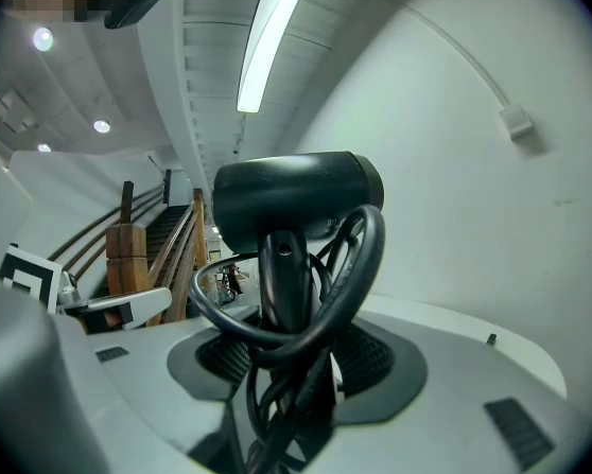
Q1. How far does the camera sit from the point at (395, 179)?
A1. 0.70 m.

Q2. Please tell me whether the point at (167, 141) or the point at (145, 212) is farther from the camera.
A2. The point at (167, 141).

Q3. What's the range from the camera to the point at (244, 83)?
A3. 0.84 m.

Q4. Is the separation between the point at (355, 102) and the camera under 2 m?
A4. Yes.

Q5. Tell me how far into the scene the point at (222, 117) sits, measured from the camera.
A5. 1.49 m.

